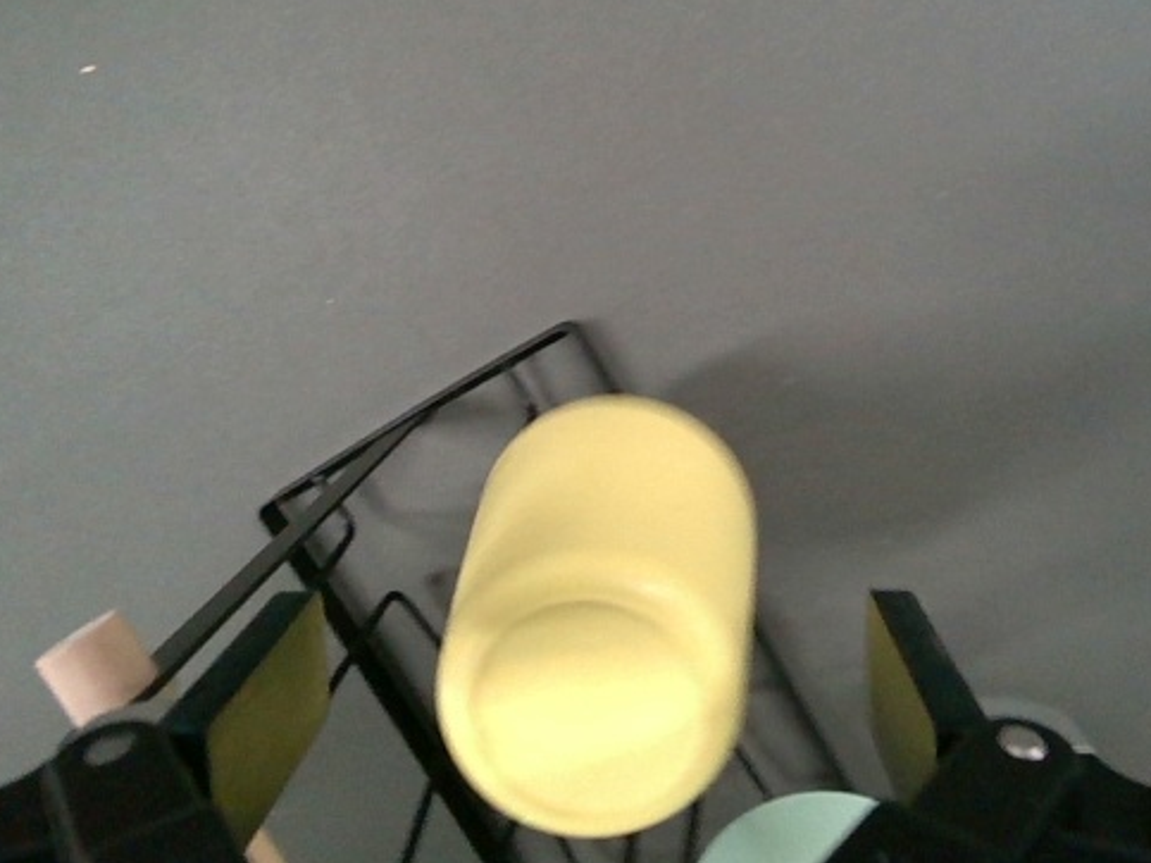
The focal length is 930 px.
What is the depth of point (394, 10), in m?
0.304
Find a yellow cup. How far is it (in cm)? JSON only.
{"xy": [592, 675], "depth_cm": 18.1}
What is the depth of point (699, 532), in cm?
20.5
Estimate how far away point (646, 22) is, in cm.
30.0
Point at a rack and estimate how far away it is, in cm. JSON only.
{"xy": [310, 523], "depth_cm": 32.7}
